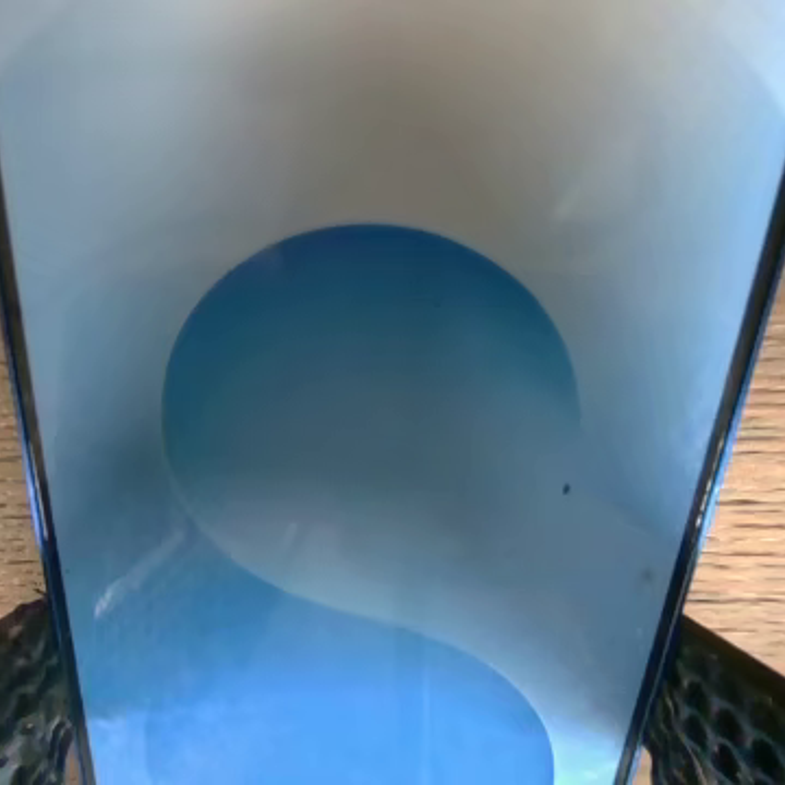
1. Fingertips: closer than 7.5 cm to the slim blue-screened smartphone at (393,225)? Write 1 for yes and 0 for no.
1
